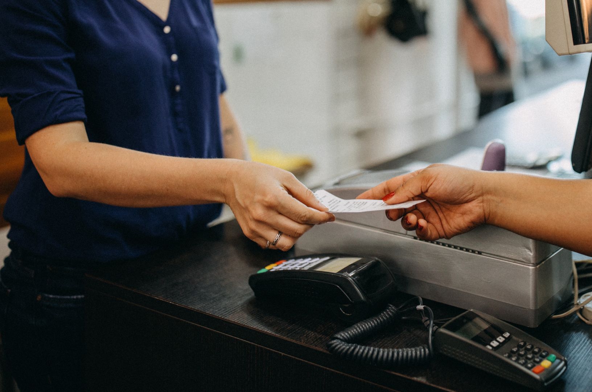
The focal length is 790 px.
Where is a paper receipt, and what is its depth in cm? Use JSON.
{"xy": [357, 204], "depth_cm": 101.3}
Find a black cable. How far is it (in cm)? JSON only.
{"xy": [379, 353], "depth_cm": 90.8}
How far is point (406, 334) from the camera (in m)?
0.984
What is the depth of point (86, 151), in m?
1.067
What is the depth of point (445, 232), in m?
1.031
